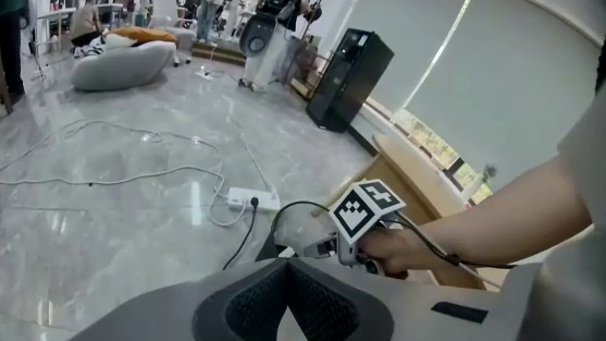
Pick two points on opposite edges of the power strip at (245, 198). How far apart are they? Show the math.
Actual size ≈ 21.8 cm
Edge pixels: (227, 197), (278, 201)
Size in the image = √((278 − 227)² + (201 − 197)²) = 51 px
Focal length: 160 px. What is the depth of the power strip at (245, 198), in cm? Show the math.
Distance from the camera = focal length × actual size ÷ size in the image = 160 × 21.8 ÷ 51 = 68.4 cm
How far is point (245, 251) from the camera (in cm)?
54.0
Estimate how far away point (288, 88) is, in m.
2.507
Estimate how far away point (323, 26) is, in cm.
218.4
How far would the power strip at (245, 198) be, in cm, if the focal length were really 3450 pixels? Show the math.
Distance from the camera = focal length × actual size ÷ size in the image = 3450 × 21.8 ÷ 51 = 1474.7 cm
